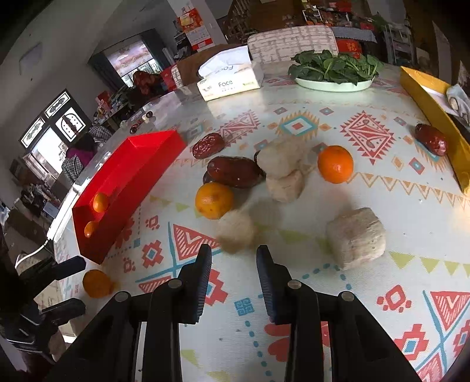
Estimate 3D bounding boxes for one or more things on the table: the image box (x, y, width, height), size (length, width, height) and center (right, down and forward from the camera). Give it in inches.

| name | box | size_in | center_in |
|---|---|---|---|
| beige root chunk | [326, 207, 60, 62] | [1.3, 1.1, 1.3] | [2.9, 1.2, 3.5] |
| beige root chunk | [216, 210, 40, 43] | [1.1, 0.9, 1.1] | [0.1, 1.3, 5.1] |
| beige root chunk | [256, 136, 49, 43] | [1.5, 0.8, 1.7] | [1.7, -0.7, 5.5] |
| beige root chunk | [266, 170, 39, 32] | [1.2, 0.7, 0.8] | [1.7, -0.1, 5.6] |

